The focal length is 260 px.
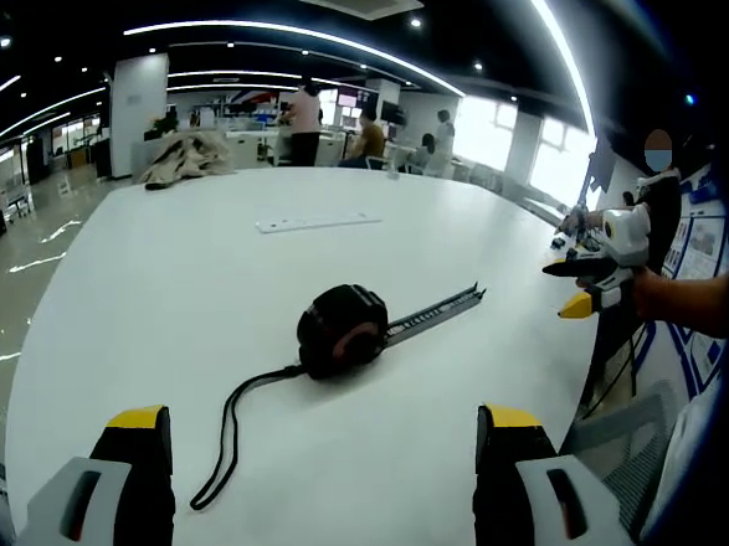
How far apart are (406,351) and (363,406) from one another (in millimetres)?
93

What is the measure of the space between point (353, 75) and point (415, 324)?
25.116ft

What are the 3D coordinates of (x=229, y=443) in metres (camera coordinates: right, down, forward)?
(-0.107, 0.140, 0.161)

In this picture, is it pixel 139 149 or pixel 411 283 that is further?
pixel 139 149

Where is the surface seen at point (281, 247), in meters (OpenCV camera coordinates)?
(-0.144, -0.045, 0.442)

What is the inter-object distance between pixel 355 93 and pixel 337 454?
13.815ft

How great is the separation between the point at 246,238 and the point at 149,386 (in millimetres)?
323

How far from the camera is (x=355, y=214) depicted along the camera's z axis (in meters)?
0.651

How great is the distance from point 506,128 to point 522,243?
555.8cm

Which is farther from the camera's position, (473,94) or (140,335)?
(473,94)

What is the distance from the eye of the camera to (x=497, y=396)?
0.259 m

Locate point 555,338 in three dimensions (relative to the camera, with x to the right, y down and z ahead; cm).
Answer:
(35.8, 11.4, 38.3)

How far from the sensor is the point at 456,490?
161 mm

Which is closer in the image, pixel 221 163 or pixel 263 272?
pixel 263 272

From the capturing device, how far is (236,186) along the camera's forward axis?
2.309 feet

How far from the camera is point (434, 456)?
0.625ft

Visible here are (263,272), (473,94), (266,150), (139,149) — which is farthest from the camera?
(473,94)

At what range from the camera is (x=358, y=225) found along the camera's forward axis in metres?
0.594

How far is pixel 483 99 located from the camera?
15.758 feet

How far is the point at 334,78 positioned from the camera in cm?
574.1

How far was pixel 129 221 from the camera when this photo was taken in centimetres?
42.4

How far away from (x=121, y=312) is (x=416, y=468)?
384mm

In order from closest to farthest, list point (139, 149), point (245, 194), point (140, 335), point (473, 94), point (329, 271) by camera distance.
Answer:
point (140, 335) < point (329, 271) < point (245, 194) < point (139, 149) < point (473, 94)
